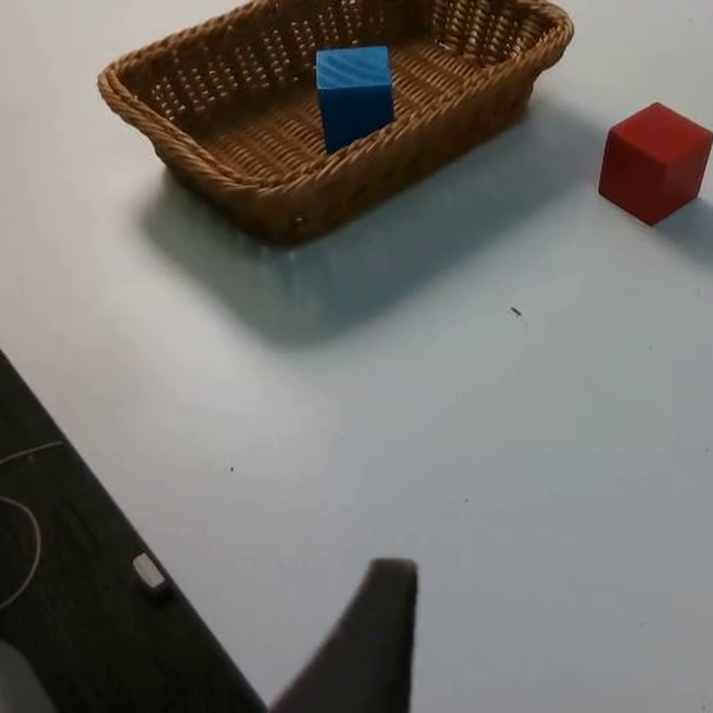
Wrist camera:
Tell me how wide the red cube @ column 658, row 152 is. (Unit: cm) 7.2 centimetres
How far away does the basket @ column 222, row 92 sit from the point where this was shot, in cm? 66.9 centimetres
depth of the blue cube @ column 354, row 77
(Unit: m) 0.606 metres
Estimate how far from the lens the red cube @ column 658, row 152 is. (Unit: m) 0.576 metres
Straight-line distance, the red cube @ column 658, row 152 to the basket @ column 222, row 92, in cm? 31.9 centimetres
